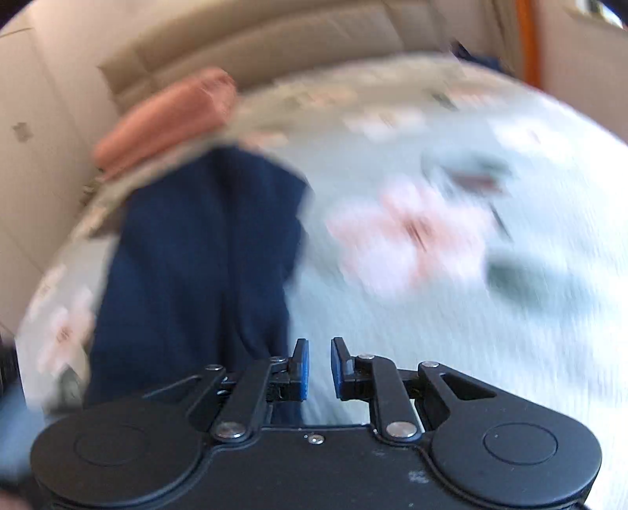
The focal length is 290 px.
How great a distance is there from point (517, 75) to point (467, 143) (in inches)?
54.89

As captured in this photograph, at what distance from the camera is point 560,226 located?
279mm

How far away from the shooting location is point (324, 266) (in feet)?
1.095

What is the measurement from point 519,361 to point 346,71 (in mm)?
1322

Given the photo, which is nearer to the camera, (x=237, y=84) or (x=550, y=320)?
(x=550, y=320)

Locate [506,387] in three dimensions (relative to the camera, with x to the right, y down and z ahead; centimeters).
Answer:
(15.5, 9.5, 19.1)

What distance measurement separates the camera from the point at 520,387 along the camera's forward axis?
18.6 cm

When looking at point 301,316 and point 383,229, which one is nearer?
point 301,316

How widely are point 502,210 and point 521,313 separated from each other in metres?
0.161

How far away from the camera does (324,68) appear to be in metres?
1.209

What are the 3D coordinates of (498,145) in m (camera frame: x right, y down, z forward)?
(0.337, -0.237, 0.435)

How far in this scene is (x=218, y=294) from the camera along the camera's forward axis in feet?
0.687

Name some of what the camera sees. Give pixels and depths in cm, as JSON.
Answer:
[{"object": "beige padded headboard", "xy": [275, 39], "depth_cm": 109.0}, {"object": "salmon pillow", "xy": [169, 114], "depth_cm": 84.7}, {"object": "pale floral bedspread", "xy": [432, 314], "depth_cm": 25.8}, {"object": "dark navy garment", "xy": [188, 267], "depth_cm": 21.4}]

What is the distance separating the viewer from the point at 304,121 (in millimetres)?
717

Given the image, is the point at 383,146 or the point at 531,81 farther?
the point at 531,81

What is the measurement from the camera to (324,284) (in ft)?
1.034

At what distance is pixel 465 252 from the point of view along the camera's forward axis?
0.966 ft

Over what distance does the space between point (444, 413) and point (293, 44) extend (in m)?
1.569
